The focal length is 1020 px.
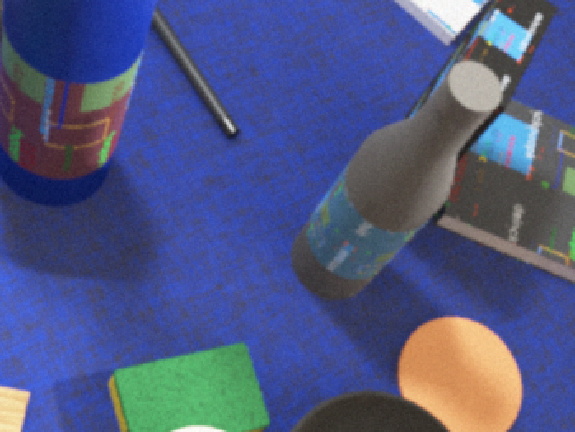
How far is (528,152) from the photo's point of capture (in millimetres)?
795

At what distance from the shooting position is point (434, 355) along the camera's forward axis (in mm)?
713

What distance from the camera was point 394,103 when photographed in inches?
31.62

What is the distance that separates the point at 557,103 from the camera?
853 mm

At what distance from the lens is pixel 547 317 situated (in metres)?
0.759

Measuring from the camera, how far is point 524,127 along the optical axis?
805 millimetres

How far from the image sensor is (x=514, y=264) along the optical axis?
30.35 inches

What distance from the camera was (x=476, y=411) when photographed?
70.4 centimetres

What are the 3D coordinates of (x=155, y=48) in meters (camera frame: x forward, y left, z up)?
(0.760, 0.095, 0.121)

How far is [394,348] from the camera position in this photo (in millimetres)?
711
